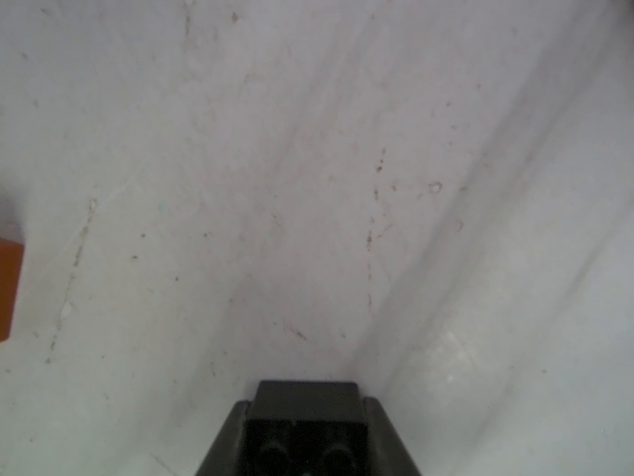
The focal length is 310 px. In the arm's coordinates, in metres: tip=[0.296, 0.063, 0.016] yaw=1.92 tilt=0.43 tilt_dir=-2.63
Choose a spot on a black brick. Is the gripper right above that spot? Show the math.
Black brick: at (305, 431)
Where the gripper would land: (306, 417)
Error right in the picture ≈ 0.001 m
Error up in the picture ≈ 0.006 m, after correcting for the viewing angle (in raw pixels, the point is below the landing spot)
Picture right, in the arm's axes = (cos(yaw), sin(yaw)) = (cos(1.92), sin(1.92)) = (-0.342, 0.940)
Picture up, in the arm's axes = (-sin(yaw), cos(yaw)) = (-0.940, -0.342)
Move = error right * picture right + error up * picture up = 0.001 * (-0.342, 0.940) + 0.006 * (-0.940, -0.342) = (-0.006, -0.001) m
New position = tip + move = (0.296, 0.063) + (-0.006, -0.001) = (0.290, 0.062) m
Distance to move = sqrt((-0.006)^2 + (-0.001)^2) = 0.006 m
Lined up (within 0.02 m)? 0.006 < 0.02, so yes
